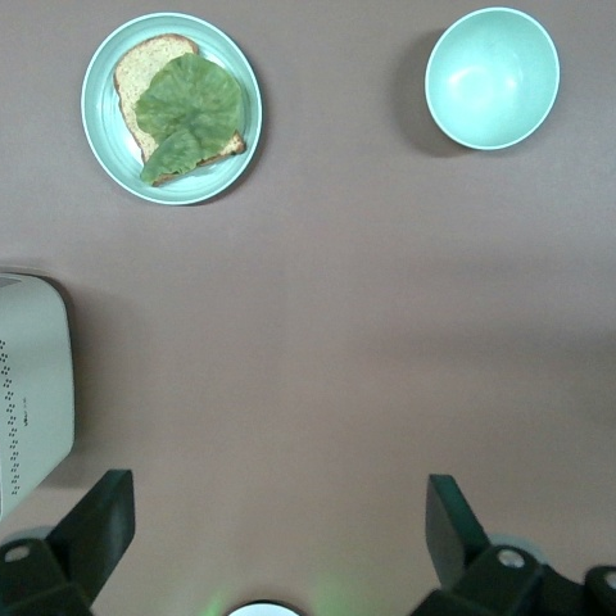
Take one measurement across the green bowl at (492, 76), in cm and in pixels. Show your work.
Physical span ≈ 13.4 cm
Edges: (425, 78), (558, 78)
Span in the image = 558 − 425 = 133 px
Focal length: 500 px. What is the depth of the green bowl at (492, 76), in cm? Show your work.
Depth = focal length × physical span ÷ span in the image = 500 × 13.4 ÷ 133 = 50.4 cm
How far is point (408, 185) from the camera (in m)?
0.58
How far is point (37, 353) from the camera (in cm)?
53.8
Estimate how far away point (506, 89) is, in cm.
53.8
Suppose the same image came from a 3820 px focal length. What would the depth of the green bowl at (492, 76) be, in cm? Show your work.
Depth = focal length × physical span ÷ span in the image = 3820 × 13.4 ÷ 133 = 384.9 cm
